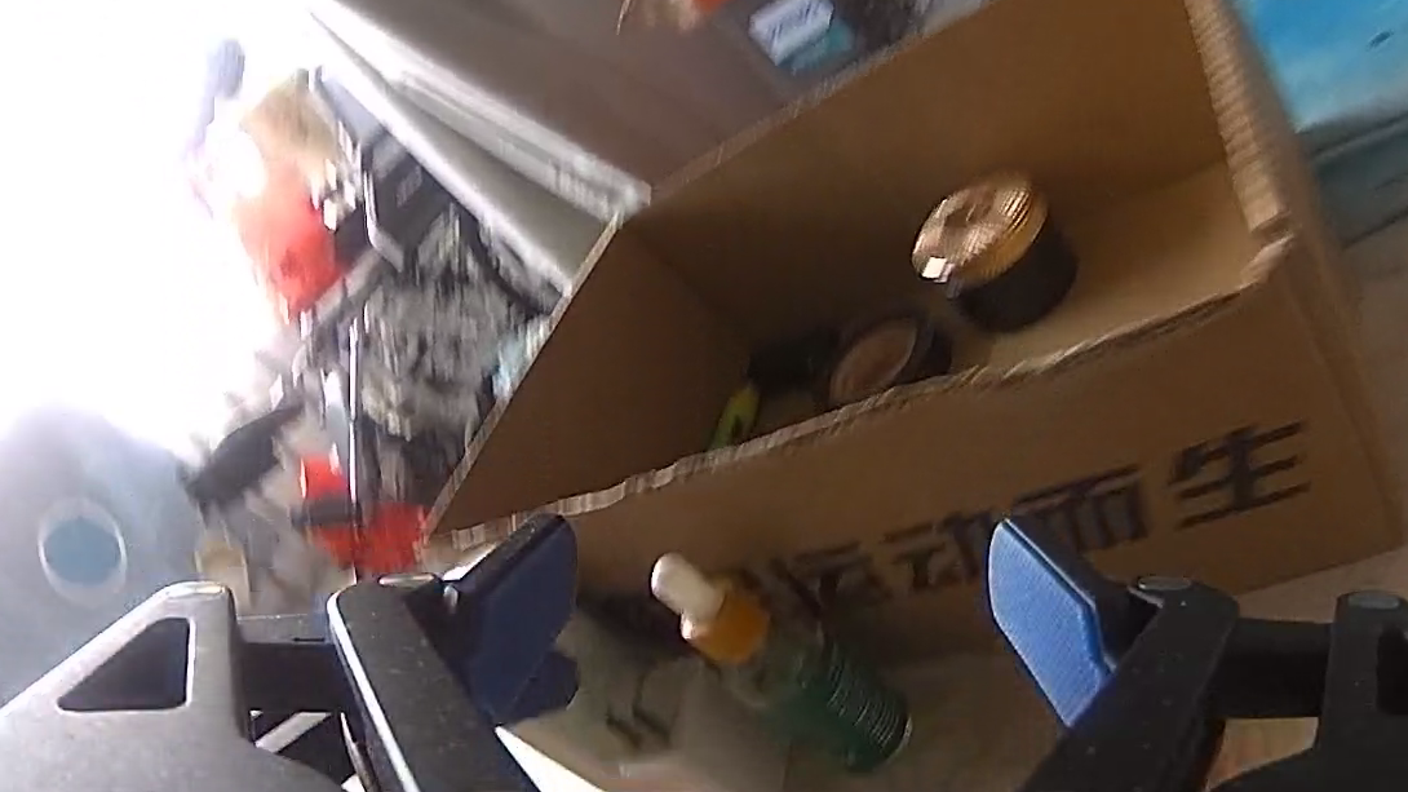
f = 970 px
Operator: Would a person carrying the bottle seen at 782,669 over to the box seen at 1185,419 have to move it toward the right or the left side of the photo?
Robot: right
Operator: Tell me whether the box seen at 1185,419 needs to go down or up in the image to reach the bottle seen at 782,669.
Robot: down
Operator: Which is it for the gold cap seen at 983,226 to reach the box seen at 1185,419: farther from the camera, or closer to it?
Robot: closer
Operator: Down or up: in the picture, where is the box seen at 1185,419 compared with the gold cap seen at 983,226?
Robot: down
Operator: Is the gold cap seen at 983,226 less than 100 mm in width? Write 1 for yes and 0 for no.
Robot: 1
Operator: Must the gold cap seen at 983,226 go left or right to be in the horizontal centre of the picture?
Robot: left
Operator: If the gripper picked up the gold cap seen at 983,226, would it bring it closer to the camera or farther from the camera to place it at the bottle seen at 782,669?
Robot: closer
